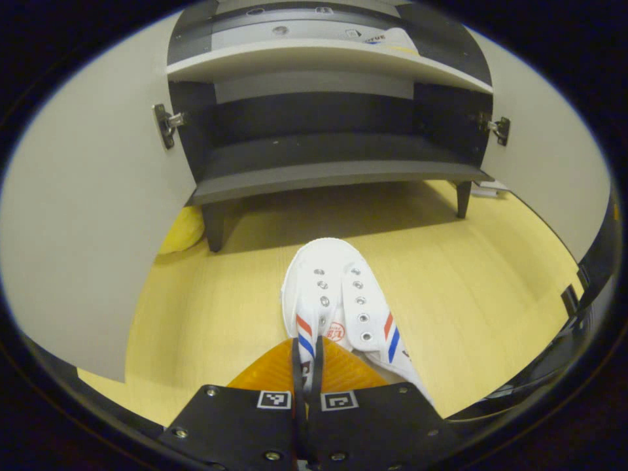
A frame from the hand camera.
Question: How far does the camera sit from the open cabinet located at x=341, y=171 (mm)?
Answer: 201 millimeters

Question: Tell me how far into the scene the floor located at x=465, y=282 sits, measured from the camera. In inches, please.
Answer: 8.7 inches

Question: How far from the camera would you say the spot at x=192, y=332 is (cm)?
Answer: 18.7 centimeters

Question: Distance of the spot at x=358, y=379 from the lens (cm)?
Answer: 7.5 centimeters

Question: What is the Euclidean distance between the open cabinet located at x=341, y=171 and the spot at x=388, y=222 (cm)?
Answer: 15.1 centimeters

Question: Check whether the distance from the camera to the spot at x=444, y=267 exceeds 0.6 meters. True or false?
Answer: false

